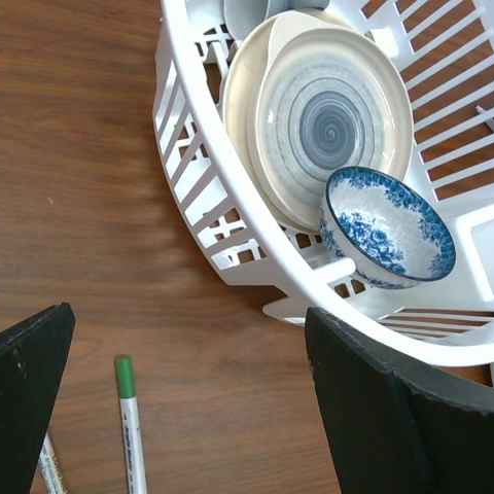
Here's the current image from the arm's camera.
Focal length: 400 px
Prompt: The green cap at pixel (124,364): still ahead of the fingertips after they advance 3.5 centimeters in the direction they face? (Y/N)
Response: Y.

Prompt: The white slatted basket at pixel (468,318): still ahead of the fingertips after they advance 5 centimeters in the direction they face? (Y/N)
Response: Y.

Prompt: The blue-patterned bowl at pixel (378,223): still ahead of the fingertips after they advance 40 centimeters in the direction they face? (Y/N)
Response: N.

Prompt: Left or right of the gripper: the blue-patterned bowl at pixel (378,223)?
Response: Right, judging by the image.

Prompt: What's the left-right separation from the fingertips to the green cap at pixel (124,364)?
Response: 5.8 centimeters left or so.

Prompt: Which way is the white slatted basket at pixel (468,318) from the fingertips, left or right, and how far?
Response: Close to 21.1 centimeters right.

